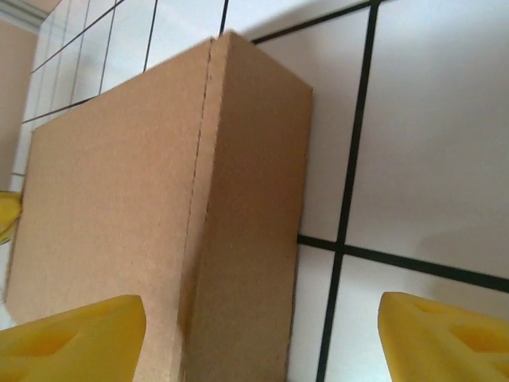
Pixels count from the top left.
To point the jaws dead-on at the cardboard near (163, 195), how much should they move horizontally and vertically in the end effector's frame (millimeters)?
Left: 36 mm, then up: 20 mm.
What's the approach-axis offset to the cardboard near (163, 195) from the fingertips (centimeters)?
3.5 cm.
